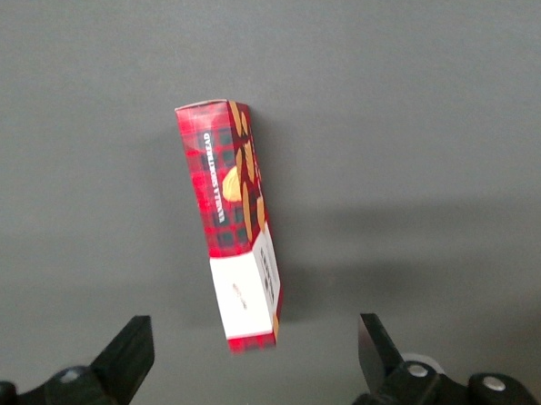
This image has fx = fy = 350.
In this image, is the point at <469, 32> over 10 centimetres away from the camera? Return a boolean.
True
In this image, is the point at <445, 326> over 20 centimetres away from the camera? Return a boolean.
True
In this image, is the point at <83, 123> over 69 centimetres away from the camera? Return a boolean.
False
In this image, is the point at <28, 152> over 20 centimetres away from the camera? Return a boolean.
True
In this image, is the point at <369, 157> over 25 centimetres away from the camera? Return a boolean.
True
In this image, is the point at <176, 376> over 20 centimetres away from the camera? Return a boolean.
True
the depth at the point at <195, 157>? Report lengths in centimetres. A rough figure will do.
Around 26 centimetres.
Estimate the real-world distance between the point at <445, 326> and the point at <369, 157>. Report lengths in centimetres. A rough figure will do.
It's about 22 centimetres.
